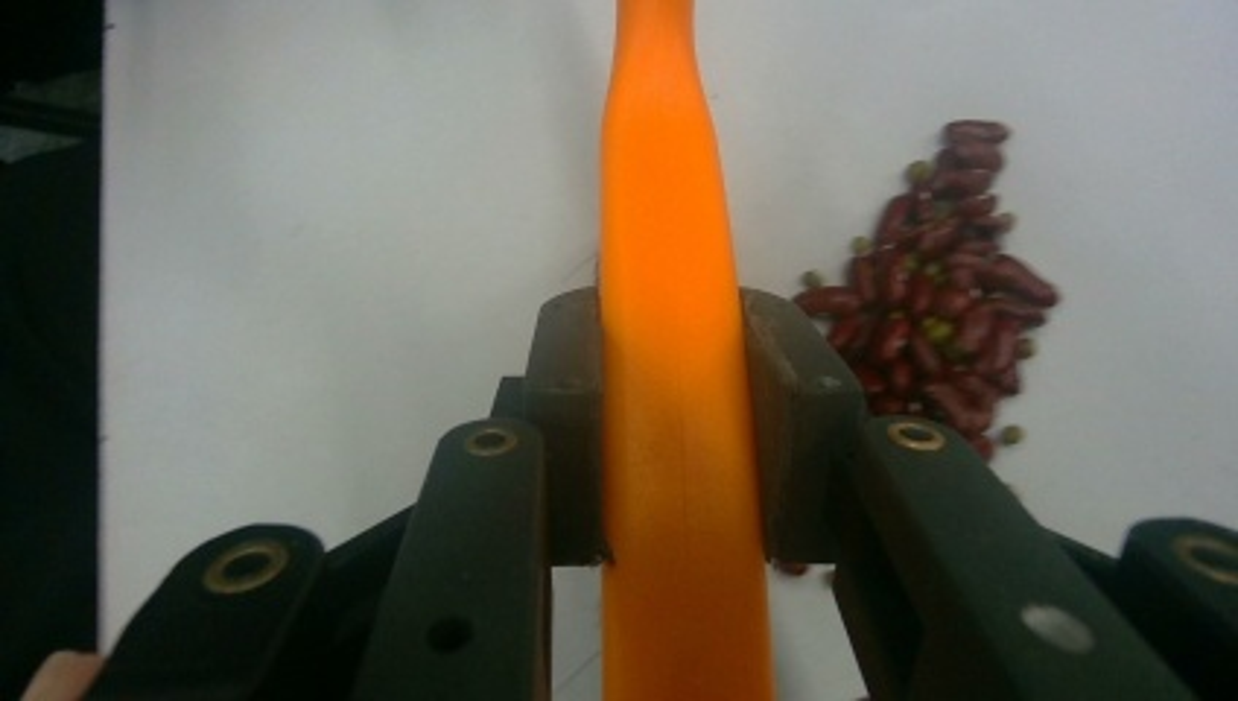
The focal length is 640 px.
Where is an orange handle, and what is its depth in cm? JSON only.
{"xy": [684, 608], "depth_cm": 7.7}
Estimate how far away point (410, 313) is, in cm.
18.4
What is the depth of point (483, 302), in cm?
18.2
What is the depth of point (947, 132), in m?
0.18
